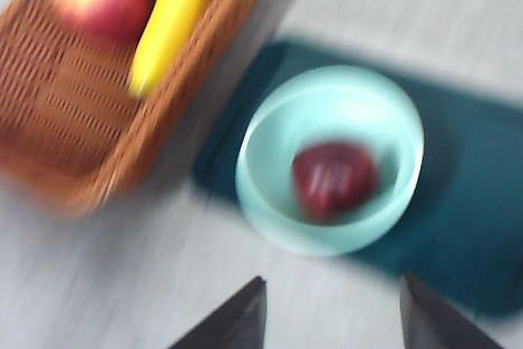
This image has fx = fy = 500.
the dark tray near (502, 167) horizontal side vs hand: Right
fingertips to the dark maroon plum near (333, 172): 19.3 centimetres
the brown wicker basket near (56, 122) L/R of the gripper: Left
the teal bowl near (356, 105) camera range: 36.0 centimetres
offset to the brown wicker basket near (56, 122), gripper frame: Left: 23.8 centimetres, down: 4.7 centimetres, forward: 32.0 centimetres
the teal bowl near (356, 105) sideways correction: Right: 1.8 centimetres
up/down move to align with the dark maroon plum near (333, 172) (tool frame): Down: 4.2 centimetres
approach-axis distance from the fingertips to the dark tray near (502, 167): 22.6 centimetres
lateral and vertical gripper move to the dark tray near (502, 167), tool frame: Right: 12.0 centimetres, down: 5.4 centimetres
